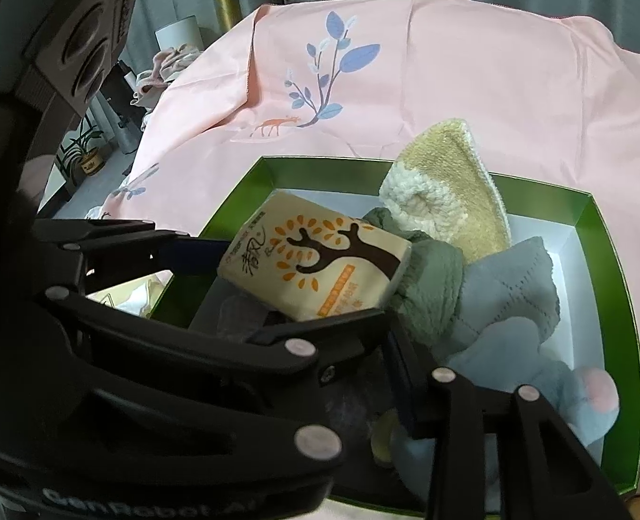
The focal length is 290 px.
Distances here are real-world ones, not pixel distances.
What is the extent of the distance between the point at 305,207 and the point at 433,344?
0.279ft

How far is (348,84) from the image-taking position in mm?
360

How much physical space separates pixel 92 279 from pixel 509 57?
43.3cm

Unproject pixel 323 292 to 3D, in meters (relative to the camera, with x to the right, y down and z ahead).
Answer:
(0.001, 0.013, 0.113)

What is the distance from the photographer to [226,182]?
0.327 m

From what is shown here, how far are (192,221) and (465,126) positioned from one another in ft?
0.894

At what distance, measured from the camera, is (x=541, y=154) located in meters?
0.258

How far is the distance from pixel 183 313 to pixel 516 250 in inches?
7.83

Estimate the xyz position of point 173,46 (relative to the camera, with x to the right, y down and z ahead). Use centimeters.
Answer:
(-51.8, -71.9, 69.8)

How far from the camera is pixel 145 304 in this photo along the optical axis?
0.167 meters

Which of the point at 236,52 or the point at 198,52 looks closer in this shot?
the point at 236,52

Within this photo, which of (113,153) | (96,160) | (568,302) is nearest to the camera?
(568,302)

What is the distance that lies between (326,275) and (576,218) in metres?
0.200

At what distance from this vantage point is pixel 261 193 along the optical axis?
0.229 m

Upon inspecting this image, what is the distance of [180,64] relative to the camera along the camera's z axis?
17.79 inches

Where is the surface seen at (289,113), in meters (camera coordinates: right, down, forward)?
(-0.050, -0.231, 0.419)

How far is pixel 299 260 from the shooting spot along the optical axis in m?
0.122

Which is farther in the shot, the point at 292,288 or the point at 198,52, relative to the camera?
the point at 198,52

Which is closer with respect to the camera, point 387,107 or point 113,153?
point 387,107

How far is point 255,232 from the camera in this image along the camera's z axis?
0.131 metres

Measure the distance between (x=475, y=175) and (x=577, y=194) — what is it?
3.48 inches

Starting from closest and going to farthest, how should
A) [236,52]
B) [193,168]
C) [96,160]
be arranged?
1. [193,168]
2. [236,52]
3. [96,160]

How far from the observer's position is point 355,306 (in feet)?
0.352
